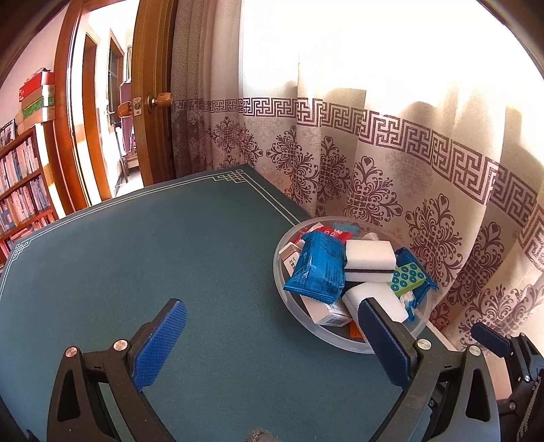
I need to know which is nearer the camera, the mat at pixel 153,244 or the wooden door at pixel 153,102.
the mat
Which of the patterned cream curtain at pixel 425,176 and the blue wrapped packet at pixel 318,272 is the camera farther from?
the patterned cream curtain
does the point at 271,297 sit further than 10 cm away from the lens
yes
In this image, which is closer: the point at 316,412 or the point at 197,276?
the point at 316,412
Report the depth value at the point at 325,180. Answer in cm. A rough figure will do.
approximately 42 cm
